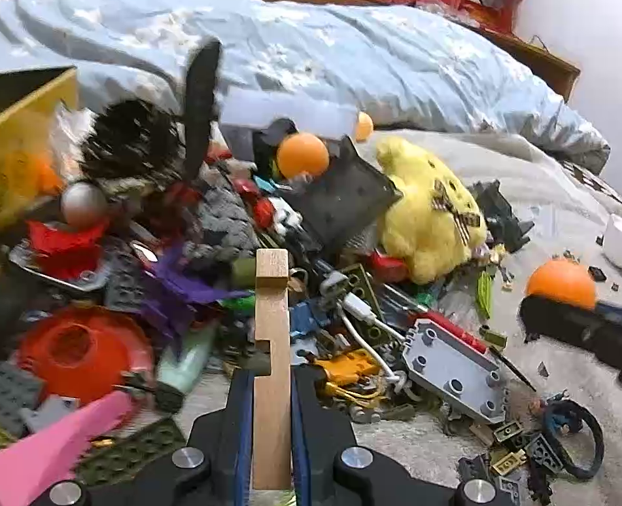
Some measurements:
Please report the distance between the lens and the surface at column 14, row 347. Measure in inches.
6 inches
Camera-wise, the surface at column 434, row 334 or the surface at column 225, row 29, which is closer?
the surface at column 434, row 334
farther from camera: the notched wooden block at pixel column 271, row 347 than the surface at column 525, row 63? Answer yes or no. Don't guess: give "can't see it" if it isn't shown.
no
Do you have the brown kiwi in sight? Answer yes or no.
no
